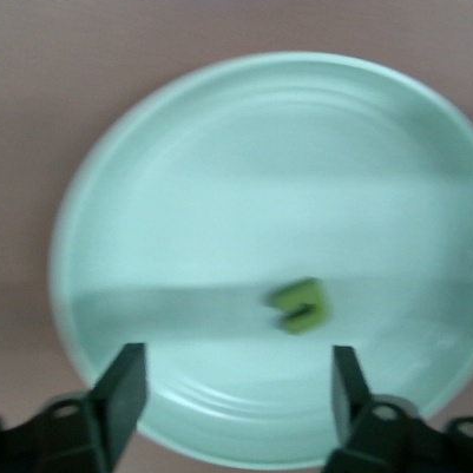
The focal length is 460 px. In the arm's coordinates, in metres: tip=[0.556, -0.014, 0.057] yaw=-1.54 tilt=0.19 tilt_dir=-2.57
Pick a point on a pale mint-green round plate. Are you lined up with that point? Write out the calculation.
Pale mint-green round plate: at (267, 170)
Where the gripper would land: (236, 294)
Offset right in the image ≈ 0.015 m
Offset up in the image ≈ 0.060 m
Image right, in the arm's axes = (cos(yaw), sin(yaw)) = (cos(-1.54), sin(-1.54)) = (0.031, -1.000)
Image up, in the arm's axes = (-sin(yaw), cos(yaw)) = (1.000, 0.031)
Move = offset right × image right + offset up × image up = 0.015 × (0.031, -1.000) + 0.060 × (1.000, 0.031) = (0.060, -0.013) m
Target = tip + move = (0.556, -0.014) + (0.060, -0.013) = (0.616, -0.027) m
Length of the move = √(0.060² + (-0.013)²) = 0.061 m
Lined up (within 0.02 m)? 0.061 ≥ 0.02, so no
